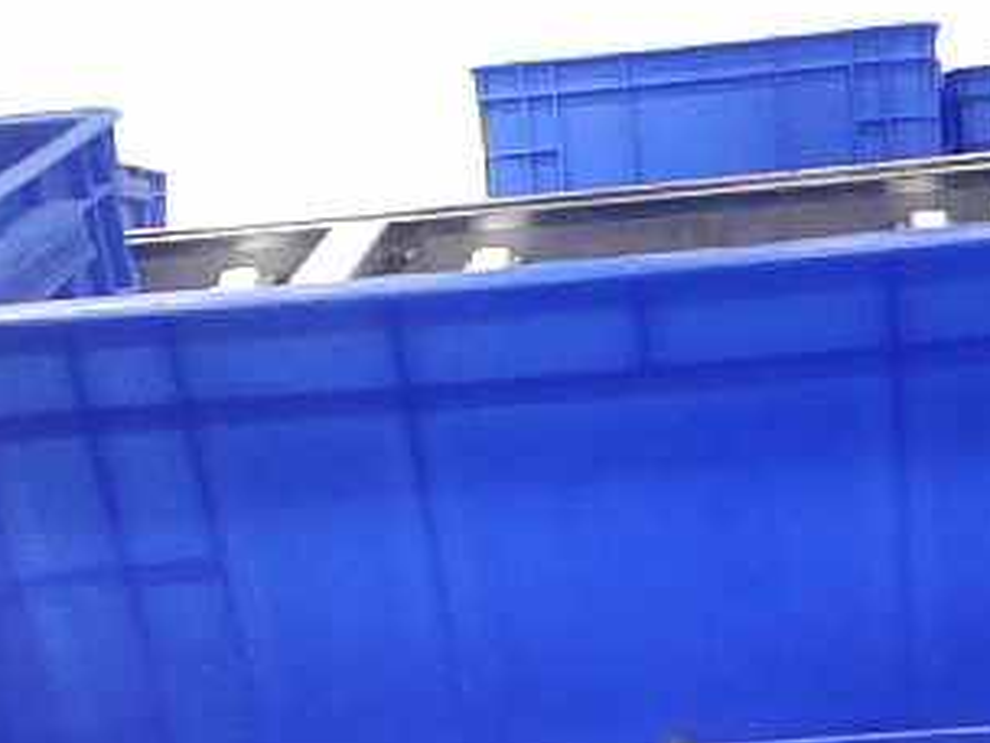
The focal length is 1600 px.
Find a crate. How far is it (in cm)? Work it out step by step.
Pixel: (828, 99)
Opposite edges: (488, 133), (938, 88)
Size in the image = sqrt((938 - 488)^2 + (133 - 88)^2) = 452 px
Actual size ≈ 41.6 cm
Depth = focal length * actual size / size in the image = 1600 * 41.6 / 452 = 147.3 cm
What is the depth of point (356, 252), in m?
1.054
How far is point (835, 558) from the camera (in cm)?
47.2
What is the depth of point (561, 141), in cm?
149.2
